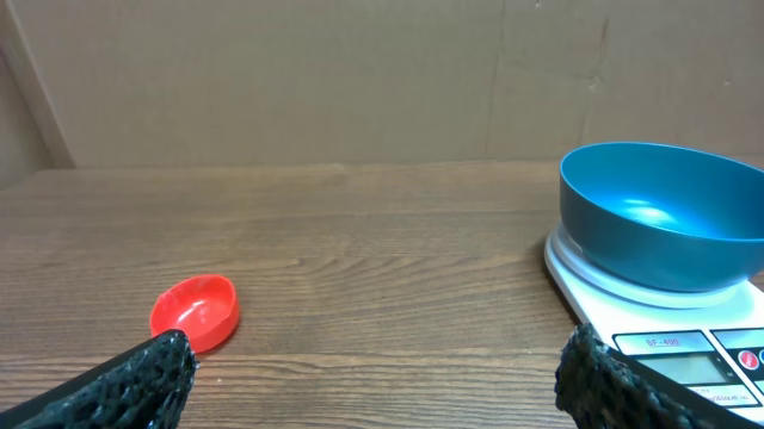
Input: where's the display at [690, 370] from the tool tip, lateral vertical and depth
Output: right: 201 mm, down: 129 mm, forward: 111 mm
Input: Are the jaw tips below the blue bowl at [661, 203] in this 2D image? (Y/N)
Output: Y
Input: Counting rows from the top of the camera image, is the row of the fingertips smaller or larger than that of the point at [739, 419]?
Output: smaller
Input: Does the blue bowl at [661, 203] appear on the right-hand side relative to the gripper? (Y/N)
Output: Y
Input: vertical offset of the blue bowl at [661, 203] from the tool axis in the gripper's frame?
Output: down: 81 mm
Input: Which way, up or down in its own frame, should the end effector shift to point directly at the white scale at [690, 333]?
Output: down
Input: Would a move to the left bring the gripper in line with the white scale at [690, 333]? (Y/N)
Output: N
